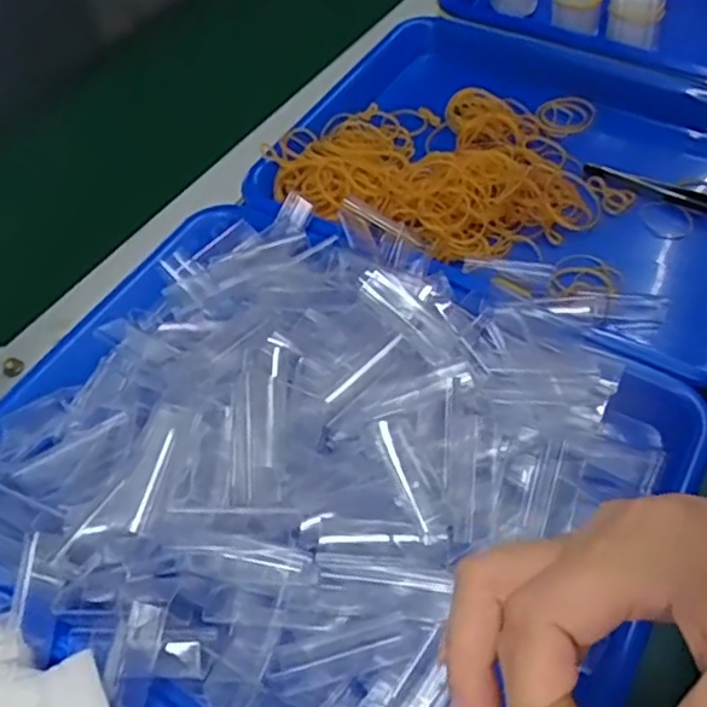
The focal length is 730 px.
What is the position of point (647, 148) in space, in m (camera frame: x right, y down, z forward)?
(0.227, -0.159, 0.541)

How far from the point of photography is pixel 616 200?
0.471 m

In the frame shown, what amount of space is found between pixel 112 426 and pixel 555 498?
8.45 inches

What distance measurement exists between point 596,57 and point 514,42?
64 millimetres

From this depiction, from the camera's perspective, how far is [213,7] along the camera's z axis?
4.924 ft

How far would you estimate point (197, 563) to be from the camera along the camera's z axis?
319 millimetres

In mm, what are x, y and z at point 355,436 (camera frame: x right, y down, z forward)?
(2, 39, 343)

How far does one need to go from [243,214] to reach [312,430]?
17.5 cm

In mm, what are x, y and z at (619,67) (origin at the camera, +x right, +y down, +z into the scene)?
(196, -212, 518)

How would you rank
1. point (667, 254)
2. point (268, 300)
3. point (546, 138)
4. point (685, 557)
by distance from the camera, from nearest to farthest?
1. point (685, 557)
2. point (268, 300)
3. point (667, 254)
4. point (546, 138)

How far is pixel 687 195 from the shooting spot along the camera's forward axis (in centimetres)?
46.0

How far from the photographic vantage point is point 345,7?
4.548ft

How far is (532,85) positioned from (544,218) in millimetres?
153

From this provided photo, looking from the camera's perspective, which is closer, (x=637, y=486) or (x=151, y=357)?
(x=637, y=486)

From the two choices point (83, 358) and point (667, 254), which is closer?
point (83, 358)

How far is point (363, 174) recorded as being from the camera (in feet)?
1.583

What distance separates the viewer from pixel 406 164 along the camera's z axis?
0.491 m

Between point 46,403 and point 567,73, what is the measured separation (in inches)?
16.70

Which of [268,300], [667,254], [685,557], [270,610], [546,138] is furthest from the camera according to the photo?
[546,138]

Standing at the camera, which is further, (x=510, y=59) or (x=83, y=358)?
(x=510, y=59)

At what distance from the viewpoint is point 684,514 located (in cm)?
19.3

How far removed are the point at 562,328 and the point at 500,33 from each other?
0.944ft

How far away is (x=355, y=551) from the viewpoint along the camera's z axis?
31.0cm
